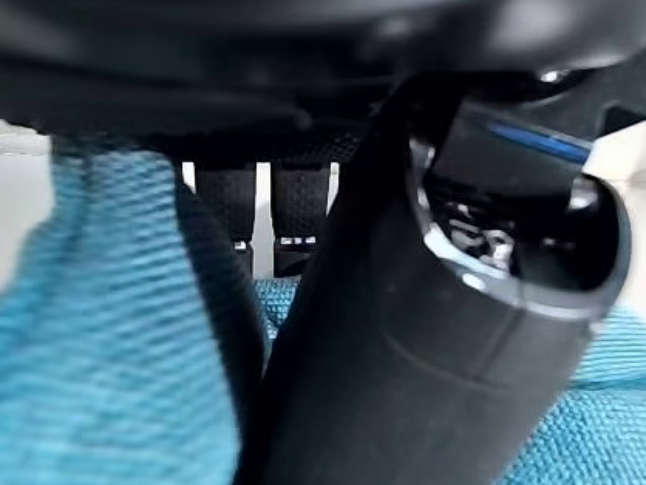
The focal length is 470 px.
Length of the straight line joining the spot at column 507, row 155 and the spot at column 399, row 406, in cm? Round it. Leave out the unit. 4
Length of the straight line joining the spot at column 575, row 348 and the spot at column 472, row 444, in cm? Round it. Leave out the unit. 2
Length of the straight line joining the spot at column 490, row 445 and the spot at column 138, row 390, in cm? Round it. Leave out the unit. 5
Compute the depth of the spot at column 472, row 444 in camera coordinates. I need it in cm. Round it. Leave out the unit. 7
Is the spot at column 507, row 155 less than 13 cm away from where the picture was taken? yes
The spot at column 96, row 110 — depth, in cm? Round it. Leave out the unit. 6
